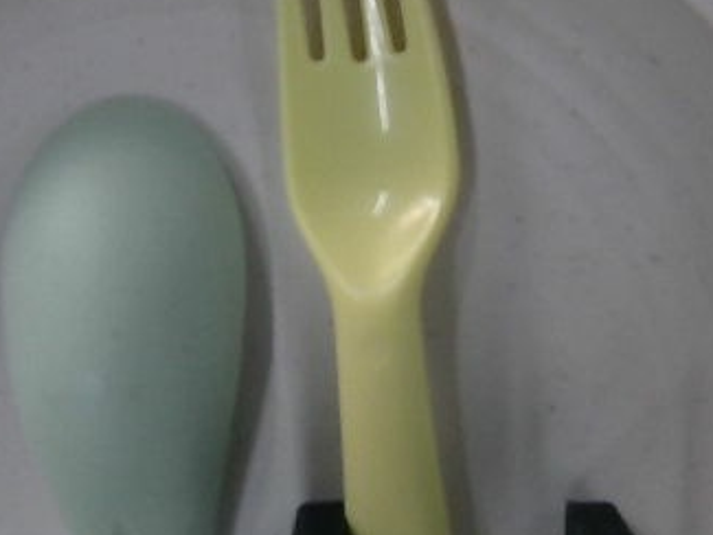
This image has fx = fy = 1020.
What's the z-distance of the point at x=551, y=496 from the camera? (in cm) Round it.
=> Roughly 15 centimeters.
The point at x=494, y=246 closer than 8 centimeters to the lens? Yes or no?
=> No
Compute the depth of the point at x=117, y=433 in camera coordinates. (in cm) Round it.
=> I'd say 15 centimeters.
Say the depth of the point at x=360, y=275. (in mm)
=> I'd say 147 millimeters.
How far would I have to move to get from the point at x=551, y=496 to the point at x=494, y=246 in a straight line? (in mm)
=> Close to 39 millimeters.
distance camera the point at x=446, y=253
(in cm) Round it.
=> Around 15 centimeters.
